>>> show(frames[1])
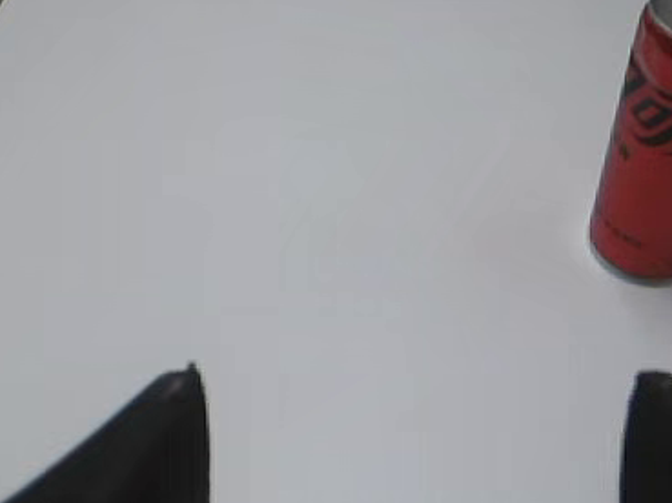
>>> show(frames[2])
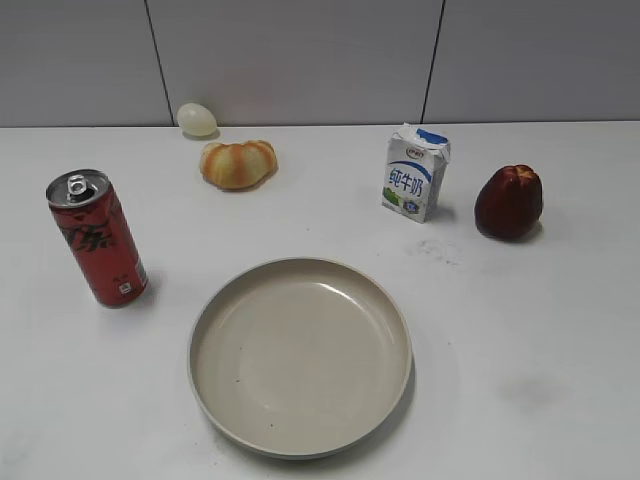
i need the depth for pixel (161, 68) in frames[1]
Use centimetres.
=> 55.0 cm.
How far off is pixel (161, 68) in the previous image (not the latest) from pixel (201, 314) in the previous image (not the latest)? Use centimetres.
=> 19.1 cm.
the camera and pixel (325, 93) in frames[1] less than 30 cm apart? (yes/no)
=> No.
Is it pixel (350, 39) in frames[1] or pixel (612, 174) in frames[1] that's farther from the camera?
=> Pixel (350, 39) in frames[1].
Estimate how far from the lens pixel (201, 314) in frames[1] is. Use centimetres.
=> 42.8 cm.
